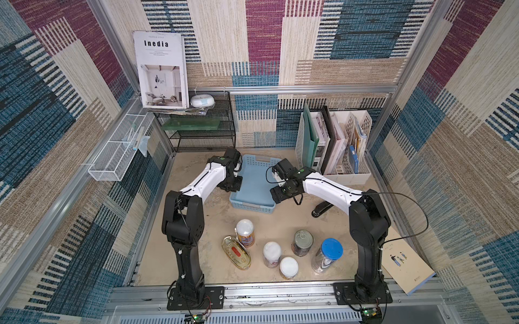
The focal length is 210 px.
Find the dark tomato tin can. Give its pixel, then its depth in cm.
(303, 240), 78.4 cm
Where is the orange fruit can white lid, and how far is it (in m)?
(289, 266), 0.759 m
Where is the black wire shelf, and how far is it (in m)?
(208, 125), 1.019 m
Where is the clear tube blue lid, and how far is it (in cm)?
(331, 249), 66.2 cm
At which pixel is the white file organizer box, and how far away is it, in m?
(339, 140), 0.837 m
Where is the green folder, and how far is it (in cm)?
(310, 140), 83.0 cm
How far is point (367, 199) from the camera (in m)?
0.552
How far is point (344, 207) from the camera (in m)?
0.541
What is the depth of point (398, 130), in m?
0.998
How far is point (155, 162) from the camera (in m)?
1.100
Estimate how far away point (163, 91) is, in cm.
81.1
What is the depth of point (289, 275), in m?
0.742
